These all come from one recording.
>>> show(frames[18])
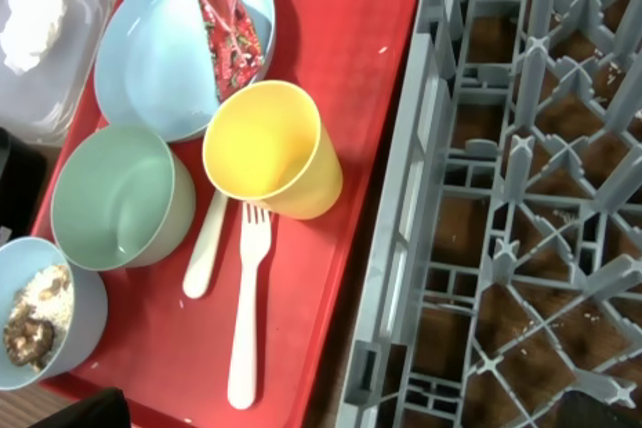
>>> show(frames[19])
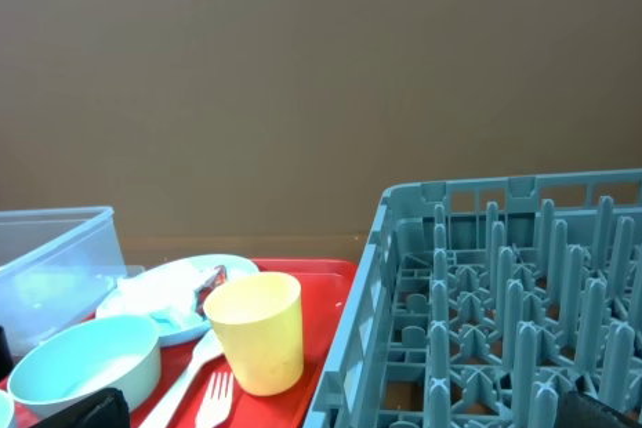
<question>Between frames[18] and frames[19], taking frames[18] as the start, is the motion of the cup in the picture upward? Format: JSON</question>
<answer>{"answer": "no"}</answer>
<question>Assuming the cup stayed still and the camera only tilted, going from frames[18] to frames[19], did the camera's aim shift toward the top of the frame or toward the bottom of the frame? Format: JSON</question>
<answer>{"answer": "toward the top of the frame"}</answer>
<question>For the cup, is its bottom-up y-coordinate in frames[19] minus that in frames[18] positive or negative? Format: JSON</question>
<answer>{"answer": "negative"}</answer>
